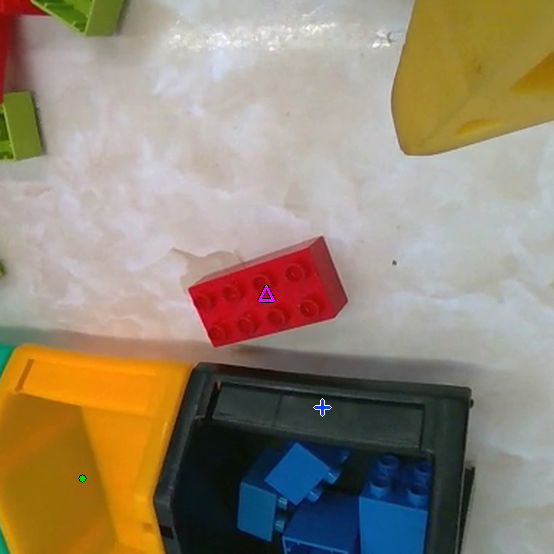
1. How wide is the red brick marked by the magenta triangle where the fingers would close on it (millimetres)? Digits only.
32
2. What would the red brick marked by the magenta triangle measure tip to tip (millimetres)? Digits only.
66
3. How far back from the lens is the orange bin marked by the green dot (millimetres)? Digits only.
373
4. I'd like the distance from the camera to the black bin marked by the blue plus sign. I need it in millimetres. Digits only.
234
